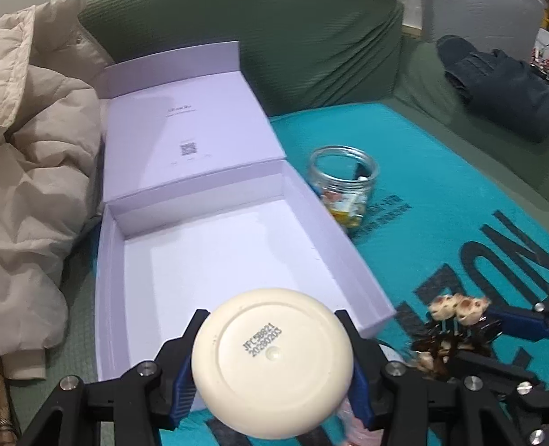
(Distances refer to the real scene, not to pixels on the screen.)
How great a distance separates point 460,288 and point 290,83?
0.506m

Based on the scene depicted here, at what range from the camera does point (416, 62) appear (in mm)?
643

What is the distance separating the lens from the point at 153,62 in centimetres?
35.5

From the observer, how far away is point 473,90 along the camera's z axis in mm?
454

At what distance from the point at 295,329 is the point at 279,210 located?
266mm

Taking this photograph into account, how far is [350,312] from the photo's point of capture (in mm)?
244

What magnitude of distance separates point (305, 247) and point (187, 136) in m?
0.200

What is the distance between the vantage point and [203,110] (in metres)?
0.355

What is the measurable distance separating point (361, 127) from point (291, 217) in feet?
0.949

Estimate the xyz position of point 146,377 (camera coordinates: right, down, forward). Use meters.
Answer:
(-0.038, 0.045, 0.066)

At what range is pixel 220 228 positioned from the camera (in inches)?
12.49

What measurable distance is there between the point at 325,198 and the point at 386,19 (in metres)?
0.624

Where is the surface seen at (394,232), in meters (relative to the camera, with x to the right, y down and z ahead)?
(0.149, 0.010, 0.321)

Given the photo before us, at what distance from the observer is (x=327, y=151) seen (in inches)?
12.32

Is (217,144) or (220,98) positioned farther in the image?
(220,98)

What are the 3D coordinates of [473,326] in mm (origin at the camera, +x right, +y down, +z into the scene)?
(114, 56, 119)

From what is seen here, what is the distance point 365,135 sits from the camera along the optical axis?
0.481 metres

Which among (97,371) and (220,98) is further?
(220,98)

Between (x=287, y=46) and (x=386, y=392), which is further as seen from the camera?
(x=287, y=46)

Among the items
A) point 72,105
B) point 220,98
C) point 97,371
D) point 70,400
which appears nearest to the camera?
point 70,400

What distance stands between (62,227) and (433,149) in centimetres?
60.0

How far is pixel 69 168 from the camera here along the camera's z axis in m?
0.246

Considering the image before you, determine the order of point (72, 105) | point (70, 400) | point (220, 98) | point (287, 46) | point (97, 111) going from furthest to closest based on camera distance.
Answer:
point (287, 46)
point (220, 98)
point (97, 111)
point (72, 105)
point (70, 400)
